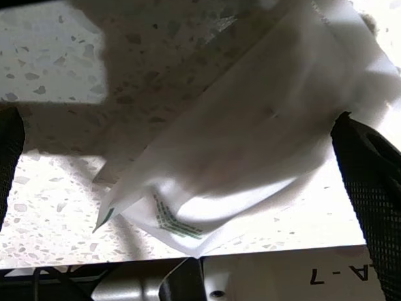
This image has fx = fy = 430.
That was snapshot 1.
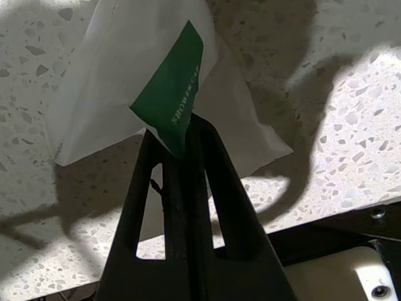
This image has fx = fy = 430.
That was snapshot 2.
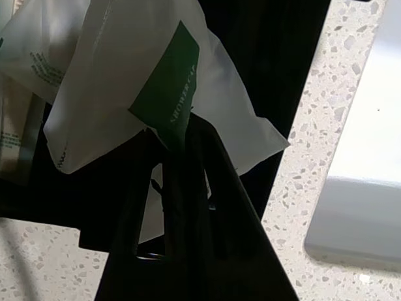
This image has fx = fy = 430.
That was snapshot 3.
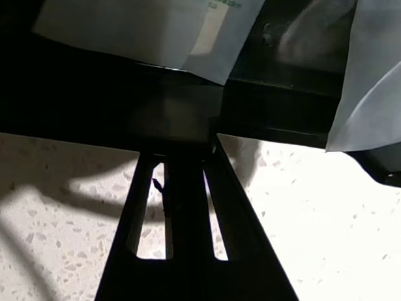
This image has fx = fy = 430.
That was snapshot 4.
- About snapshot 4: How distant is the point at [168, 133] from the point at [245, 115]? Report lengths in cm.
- 3.1 cm
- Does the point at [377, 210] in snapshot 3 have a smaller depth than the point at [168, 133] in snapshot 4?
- No
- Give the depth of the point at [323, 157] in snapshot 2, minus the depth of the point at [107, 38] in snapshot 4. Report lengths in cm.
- 3.3 cm
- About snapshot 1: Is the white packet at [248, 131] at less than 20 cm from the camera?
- Yes
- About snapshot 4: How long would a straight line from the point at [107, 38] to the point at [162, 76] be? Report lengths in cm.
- 2.2 cm
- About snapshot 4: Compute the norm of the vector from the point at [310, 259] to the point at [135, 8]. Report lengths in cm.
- 14.5 cm
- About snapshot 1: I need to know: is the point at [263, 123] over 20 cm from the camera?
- No
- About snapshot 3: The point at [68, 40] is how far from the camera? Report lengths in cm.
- 17.0 cm
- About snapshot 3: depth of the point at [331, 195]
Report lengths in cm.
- 25.9 cm
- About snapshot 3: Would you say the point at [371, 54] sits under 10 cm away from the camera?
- No
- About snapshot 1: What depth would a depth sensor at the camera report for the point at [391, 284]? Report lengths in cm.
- 10.2 cm
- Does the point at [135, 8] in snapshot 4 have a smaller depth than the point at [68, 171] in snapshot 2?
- Yes
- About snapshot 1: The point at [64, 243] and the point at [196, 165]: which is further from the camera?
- The point at [64, 243]
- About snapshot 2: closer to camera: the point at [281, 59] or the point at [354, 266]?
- The point at [281, 59]
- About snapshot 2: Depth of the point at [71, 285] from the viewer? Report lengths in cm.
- 20.3 cm
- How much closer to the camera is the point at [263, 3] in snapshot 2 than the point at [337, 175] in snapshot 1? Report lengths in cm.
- 2.6 cm
